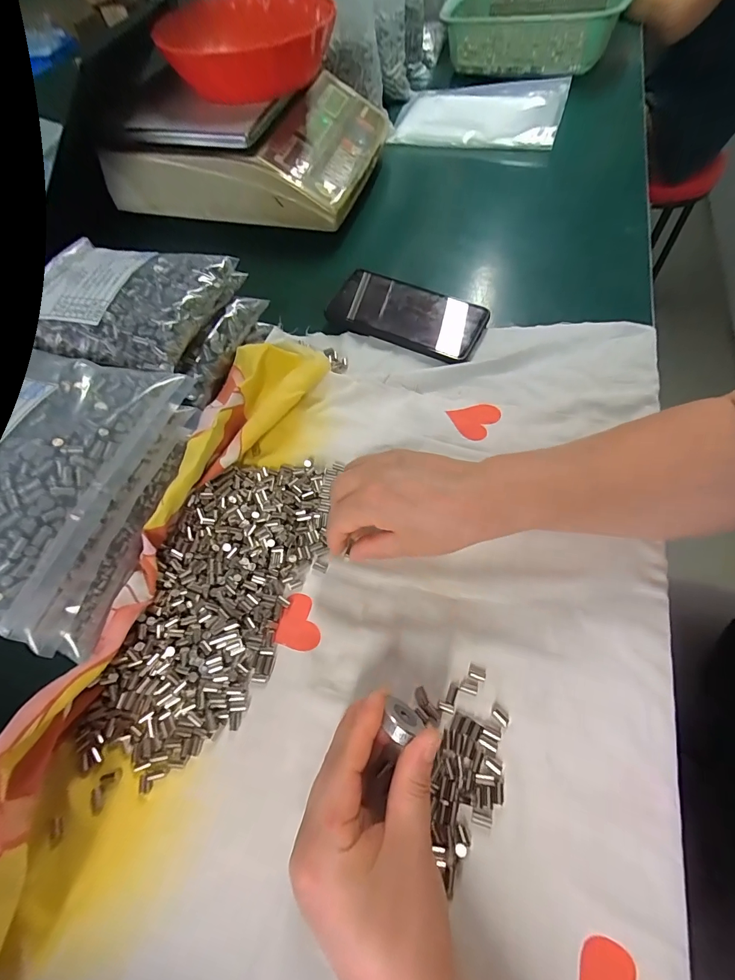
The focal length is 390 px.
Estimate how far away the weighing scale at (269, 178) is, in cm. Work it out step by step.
Edge pixels: (117, 209), (387, 116)
Actual span across the line of sight ≈ 39.4 cm
Span in pixels = √((387 − 117)² + (209 − 116)²) = 286 px
Distance from the camera = focal length × actual span / span in pixels = 390 × 39.4 / 286 = 53.7 cm
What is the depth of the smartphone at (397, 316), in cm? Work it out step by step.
Edge pixels: (334, 296), (481, 337)
Actual span across the line of sight ≈ 16.3 cm
Span in pixels = √((481 − 334)² + (337 − 296)²) = 153 px
Distance from the camera = focal length × actual span / span in pixels = 390 × 16.3 / 153 = 41.5 cm
